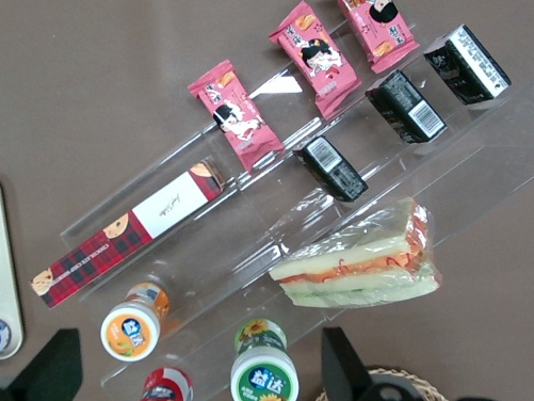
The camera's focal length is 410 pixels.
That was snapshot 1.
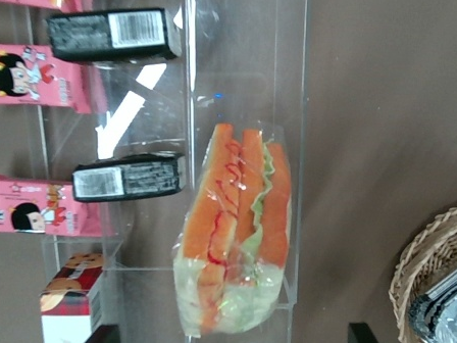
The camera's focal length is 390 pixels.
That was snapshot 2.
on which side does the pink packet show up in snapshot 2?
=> left
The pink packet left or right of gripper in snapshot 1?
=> right
